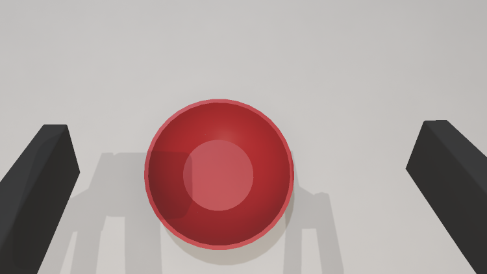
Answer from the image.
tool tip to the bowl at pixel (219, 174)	7.9 inches.
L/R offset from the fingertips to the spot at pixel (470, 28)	Right: 9.1 inches.
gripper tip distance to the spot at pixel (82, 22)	11.1 inches.
